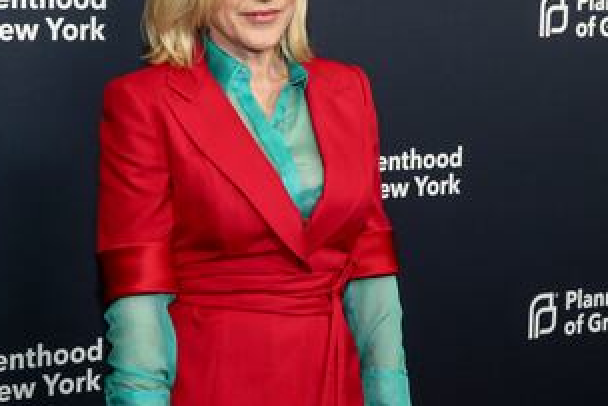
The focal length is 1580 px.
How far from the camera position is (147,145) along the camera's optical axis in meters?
2.22

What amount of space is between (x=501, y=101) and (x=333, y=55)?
1.47 feet

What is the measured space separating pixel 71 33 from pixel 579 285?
137 cm

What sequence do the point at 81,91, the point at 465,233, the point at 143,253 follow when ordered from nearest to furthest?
the point at 143,253 → the point at 81,91 → the point at 465,233

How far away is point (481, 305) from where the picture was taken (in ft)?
11.3

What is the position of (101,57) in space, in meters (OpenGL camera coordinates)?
(-0.37, 0.27, -2.89)

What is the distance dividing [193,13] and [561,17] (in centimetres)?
138

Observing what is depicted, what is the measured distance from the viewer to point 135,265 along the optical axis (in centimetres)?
219

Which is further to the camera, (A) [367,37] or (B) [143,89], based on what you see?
(A) [367,37]

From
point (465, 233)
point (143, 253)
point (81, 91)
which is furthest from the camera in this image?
point (465, 233)

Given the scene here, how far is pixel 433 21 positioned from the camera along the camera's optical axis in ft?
10.8

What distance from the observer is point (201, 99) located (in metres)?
2.26

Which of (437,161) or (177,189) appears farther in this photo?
(437,161)

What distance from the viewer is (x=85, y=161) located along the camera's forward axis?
290 cm

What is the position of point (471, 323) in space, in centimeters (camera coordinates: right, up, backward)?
(36, -26, -343)

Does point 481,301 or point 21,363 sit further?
point 481,301

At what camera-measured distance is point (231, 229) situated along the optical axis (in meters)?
2.24

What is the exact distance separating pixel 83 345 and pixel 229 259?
76cm

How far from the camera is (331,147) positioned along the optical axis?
91.8 inches

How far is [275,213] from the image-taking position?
224 centimetres

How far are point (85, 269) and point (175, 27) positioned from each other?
754 millimetres

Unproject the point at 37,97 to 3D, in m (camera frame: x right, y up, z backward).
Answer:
(-0.48, 0.19, -2.82)

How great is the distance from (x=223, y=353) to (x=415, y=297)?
1137 mm
